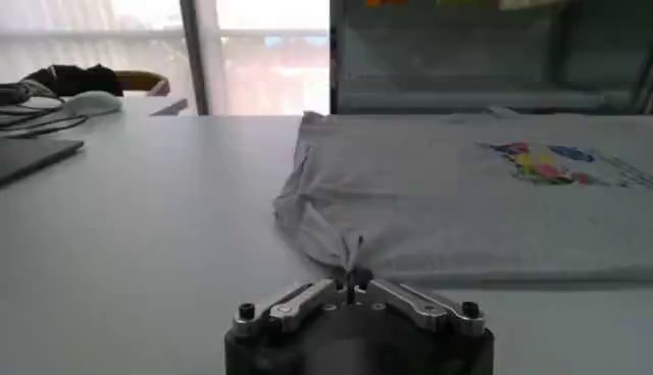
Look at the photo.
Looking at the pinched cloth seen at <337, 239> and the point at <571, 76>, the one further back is the point at <571, 76>.
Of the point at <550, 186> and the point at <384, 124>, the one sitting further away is the point at <384, 124>.
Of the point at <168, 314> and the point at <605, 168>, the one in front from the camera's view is the point at <168, 314>.
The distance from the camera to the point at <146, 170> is 39.8 centimetres.
